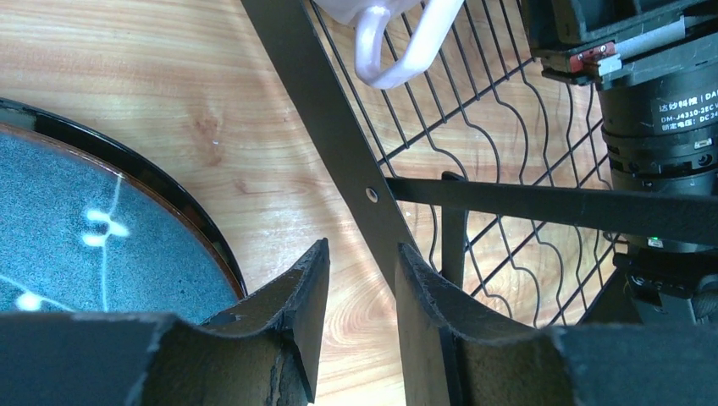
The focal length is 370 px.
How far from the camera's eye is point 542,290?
357 millimetres

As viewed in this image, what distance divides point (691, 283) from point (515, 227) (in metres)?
0.134

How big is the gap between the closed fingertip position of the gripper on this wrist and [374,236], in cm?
6.2

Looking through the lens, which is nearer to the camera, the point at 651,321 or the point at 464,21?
the point at 651,321

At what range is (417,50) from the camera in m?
0.138

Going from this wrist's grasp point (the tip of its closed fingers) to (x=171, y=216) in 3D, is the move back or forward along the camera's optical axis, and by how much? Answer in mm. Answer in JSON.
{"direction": "back", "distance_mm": 19}

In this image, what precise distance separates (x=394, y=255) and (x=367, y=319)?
70 mm

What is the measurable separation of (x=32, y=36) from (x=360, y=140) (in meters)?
0.141

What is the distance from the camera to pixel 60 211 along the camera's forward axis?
0.120 metres

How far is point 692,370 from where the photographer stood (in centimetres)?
3.2

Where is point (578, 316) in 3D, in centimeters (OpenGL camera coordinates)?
(23.4, -12.1, -39.8)

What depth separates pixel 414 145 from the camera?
0.846 ft

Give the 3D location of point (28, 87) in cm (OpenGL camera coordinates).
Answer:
(-13.9, 4.9, -14.9)

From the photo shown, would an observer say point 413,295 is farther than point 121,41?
No

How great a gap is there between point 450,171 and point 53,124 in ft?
0.745

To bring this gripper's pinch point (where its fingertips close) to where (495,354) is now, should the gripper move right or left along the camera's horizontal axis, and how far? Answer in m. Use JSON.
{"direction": "right", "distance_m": 0.017}

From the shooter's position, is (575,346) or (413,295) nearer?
(575,346)

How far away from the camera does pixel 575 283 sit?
0.389 meters

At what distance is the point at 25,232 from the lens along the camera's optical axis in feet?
0.391

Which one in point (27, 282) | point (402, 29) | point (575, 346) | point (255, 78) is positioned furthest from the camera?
point (402, 29)

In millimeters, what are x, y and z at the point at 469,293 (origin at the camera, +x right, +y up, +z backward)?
(86, -71, -301)

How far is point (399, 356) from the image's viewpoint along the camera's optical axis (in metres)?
0.268

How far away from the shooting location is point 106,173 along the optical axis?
119mm

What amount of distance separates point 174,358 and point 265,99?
187mm

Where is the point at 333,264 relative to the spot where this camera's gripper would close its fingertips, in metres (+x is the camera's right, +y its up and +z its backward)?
(-0.019, -0.019, -0.083)

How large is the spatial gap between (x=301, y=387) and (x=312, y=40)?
0.435 feet

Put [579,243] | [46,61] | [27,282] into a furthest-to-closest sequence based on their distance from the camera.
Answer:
[579,243] > [46,61] > [27,282]
